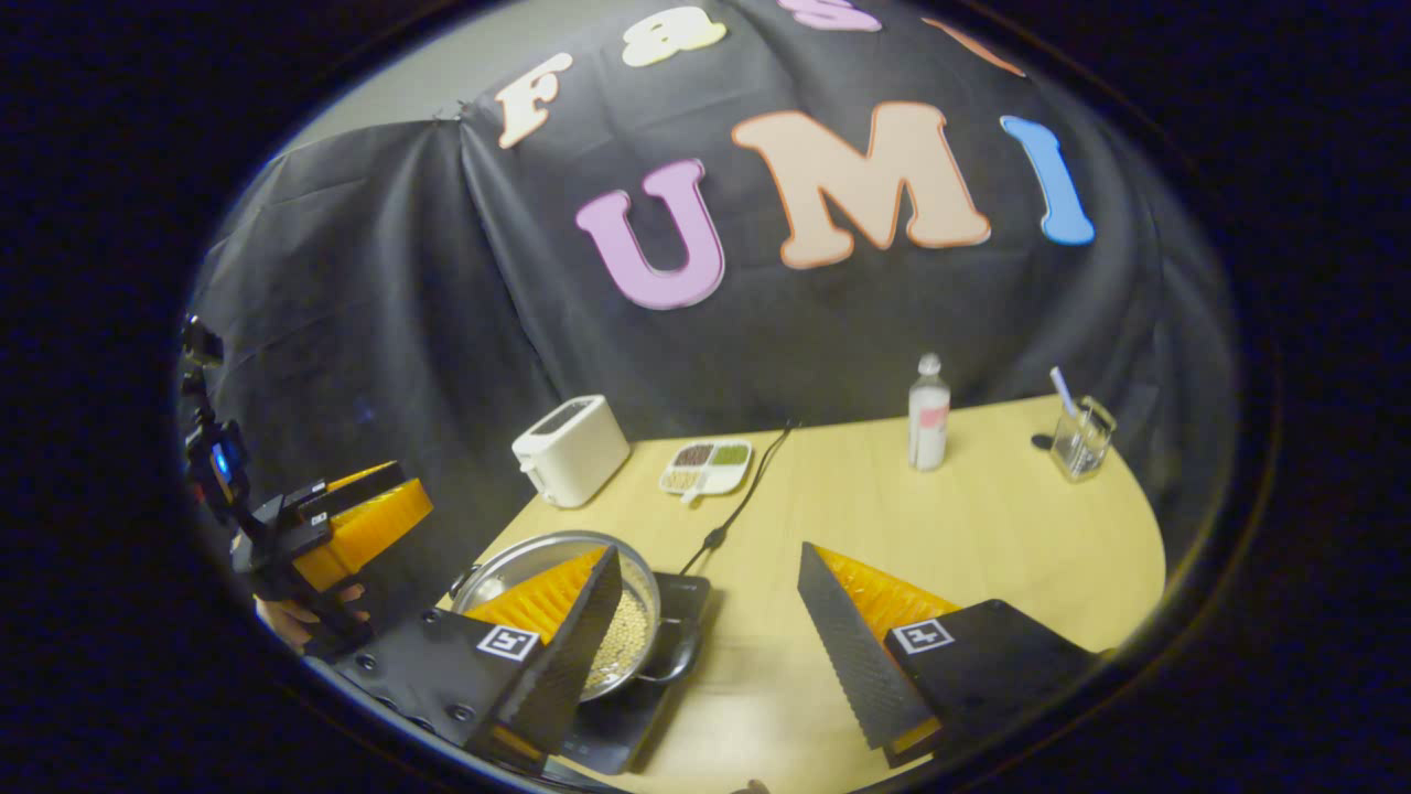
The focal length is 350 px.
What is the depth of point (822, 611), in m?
0.107
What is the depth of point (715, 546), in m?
0.454
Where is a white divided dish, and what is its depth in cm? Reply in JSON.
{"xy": [706, 467], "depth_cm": 61.5}
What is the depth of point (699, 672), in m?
0.272
